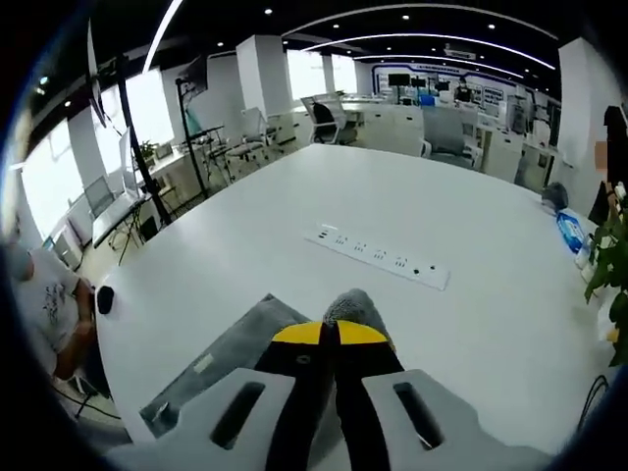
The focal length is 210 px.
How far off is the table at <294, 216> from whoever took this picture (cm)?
That's 50.4 cm.
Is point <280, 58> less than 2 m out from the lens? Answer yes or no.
no
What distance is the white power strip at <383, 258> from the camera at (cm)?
Roughly 36.4 cm.
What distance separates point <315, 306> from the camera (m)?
Roughly 0.302 m from the viewpoint.
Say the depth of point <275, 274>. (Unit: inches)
14.2 in, roughly.
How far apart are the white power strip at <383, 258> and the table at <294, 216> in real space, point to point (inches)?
~9.5 in
